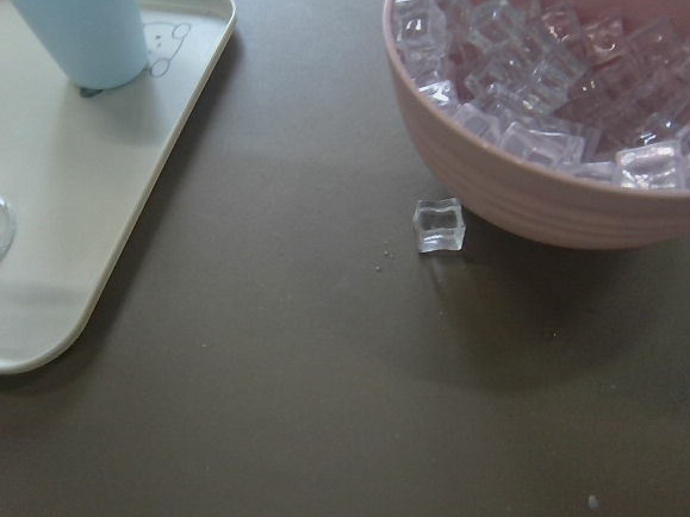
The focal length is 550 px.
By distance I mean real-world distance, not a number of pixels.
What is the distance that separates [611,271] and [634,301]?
2.0 centimetres

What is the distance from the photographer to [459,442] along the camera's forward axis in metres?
0.246

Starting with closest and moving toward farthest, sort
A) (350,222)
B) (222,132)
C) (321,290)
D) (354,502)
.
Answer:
(354,502) < (321,290) < (350,222) < (222,132)

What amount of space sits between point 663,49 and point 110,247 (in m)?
0.308

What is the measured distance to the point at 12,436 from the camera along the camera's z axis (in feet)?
0.819

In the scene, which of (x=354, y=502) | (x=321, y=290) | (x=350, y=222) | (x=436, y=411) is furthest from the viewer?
(x=350, y=222)

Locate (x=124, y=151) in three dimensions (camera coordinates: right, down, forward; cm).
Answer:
(-13.7, -6.6, 34.1)

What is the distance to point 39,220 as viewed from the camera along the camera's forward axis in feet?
1.031

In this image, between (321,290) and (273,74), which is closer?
(321,290)

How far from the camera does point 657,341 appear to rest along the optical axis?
272 mm

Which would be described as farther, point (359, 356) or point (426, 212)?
point (426, 212)

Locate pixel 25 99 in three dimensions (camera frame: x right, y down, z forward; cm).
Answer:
(-21.5, -10.7, 36.8)

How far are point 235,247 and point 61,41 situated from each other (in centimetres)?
16.4

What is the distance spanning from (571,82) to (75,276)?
0.284m

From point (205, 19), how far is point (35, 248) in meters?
0.219

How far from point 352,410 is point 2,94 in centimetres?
31.9

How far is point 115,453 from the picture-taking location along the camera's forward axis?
0.805 feet

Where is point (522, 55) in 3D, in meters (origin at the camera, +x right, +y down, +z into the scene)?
(0.095, -0.109, 0.297)

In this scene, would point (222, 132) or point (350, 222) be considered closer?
point (350, 222)

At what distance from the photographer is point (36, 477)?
0.786 ft

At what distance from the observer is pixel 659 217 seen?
199mm

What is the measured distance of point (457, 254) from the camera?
300 mm

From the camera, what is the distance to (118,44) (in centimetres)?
34.3
